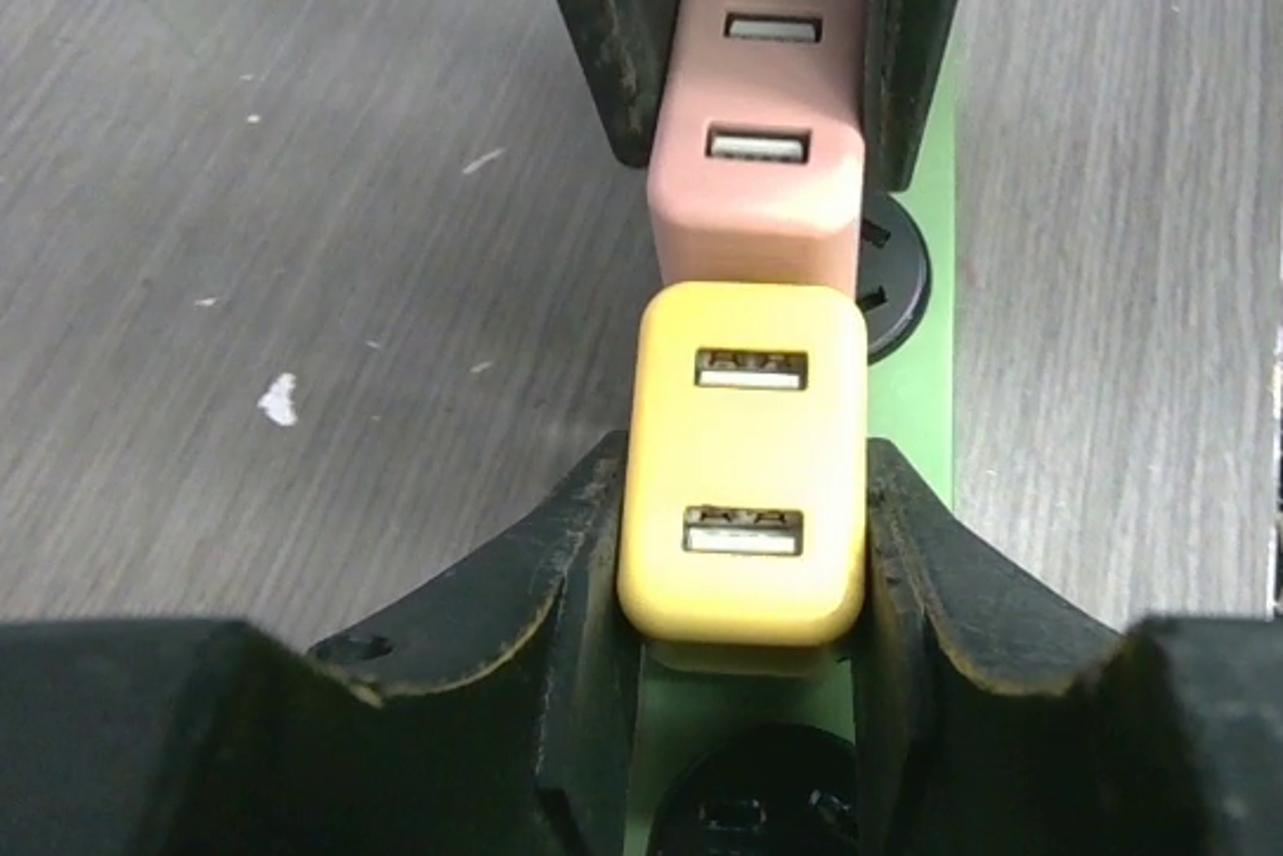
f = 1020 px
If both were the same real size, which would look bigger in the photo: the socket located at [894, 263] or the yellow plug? the yellow plug
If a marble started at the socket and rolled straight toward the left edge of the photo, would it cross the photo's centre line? yes
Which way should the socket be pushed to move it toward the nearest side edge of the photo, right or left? right
